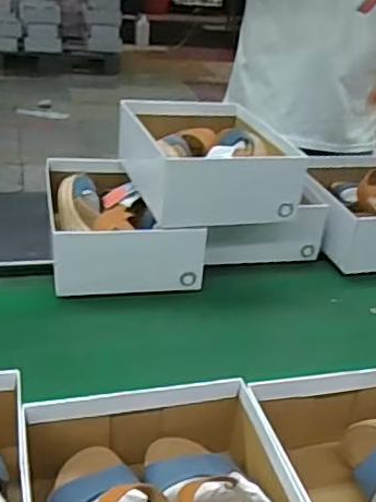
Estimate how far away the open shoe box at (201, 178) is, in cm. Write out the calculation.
Edge pixels: (118, 156), (307, 156)
Physical size ≈ 32.9 cm
Size in pixels = 307 - 118 = 189 px
Focal length ≈ 620 px
Distance from the camera = focal length · physical size / size in pixels = 620 · 32.9 / 189 = 107.9 cm
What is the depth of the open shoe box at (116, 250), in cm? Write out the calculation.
Edge pixels: (49, 231), (207, 231)
Physical size ≈ 27.6 cm
Size in pixels = 207 - 49 = 158 px
Distance from the camera = focal length · physical size / size in pixels = 620 · 27.6 / 158 = 108.3 cm
